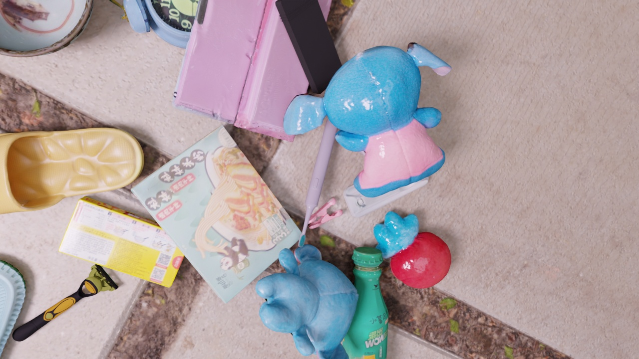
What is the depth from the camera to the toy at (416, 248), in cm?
69.9
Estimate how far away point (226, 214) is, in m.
0.60
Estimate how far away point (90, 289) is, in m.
0.60
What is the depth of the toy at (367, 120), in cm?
58.9
